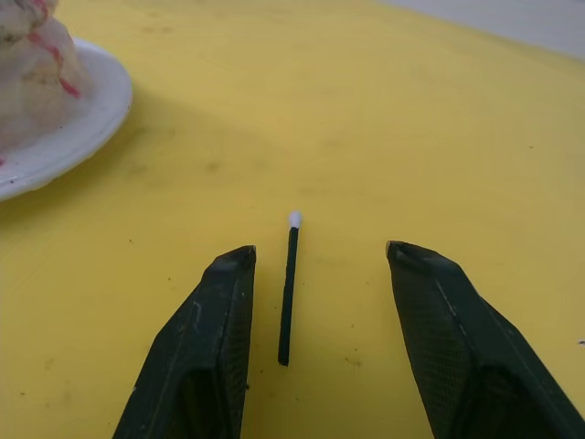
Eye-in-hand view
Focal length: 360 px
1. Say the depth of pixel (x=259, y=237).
The depth is 11.7 cm.
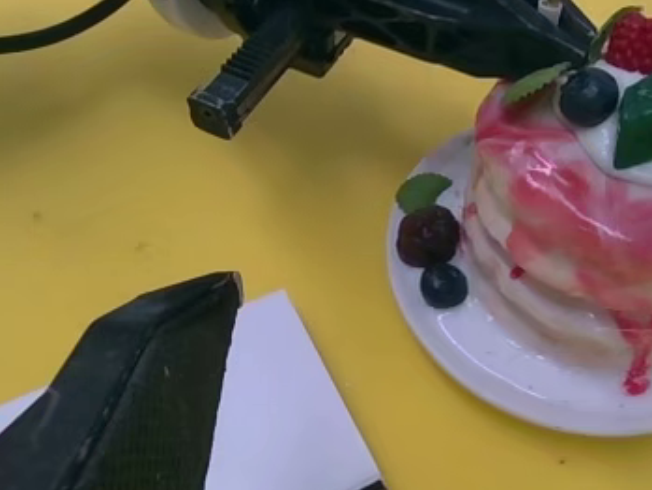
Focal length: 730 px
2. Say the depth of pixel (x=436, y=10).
The depth is 18.8 cm.
